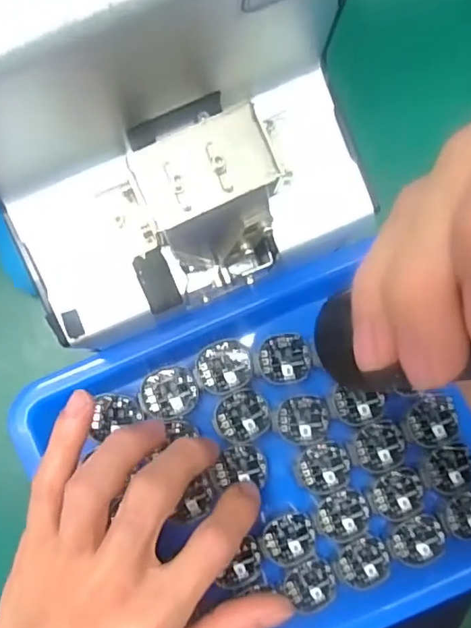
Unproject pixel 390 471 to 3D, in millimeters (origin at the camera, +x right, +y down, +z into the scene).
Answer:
(77, 80, 258)

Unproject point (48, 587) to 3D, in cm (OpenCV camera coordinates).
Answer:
(-7.3, 10.7, 19.2)

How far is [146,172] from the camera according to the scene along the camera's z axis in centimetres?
17.9

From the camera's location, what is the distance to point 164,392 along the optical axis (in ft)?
0.846

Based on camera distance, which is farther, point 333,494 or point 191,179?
point 333,494

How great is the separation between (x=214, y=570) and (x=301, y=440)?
8.3 centimetres

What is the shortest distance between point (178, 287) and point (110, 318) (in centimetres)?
2.7

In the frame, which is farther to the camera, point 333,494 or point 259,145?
point 333,494

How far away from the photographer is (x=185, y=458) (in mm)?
203

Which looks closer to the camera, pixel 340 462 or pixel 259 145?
pixel 259 145

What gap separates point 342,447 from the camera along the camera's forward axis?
0.258 m

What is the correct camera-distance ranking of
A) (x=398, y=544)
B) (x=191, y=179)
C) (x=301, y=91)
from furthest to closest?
(x=398, y=544), (x=301, y=91), (x=191, y=179)

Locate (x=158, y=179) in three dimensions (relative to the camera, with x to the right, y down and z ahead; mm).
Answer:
(-24, -39, 179)

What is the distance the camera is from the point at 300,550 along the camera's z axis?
0.821ft

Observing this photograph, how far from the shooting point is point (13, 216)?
194 mm

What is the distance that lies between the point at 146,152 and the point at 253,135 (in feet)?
0.110

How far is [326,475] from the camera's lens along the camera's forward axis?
25.5 centimetres

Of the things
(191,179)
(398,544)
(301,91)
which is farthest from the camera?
(398,544)

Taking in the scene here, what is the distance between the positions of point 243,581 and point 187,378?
4.08 inches

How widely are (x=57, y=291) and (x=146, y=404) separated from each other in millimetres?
84

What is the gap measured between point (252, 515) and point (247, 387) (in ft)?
0.207

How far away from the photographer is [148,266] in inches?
7.70

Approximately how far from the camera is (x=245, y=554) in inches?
9.83
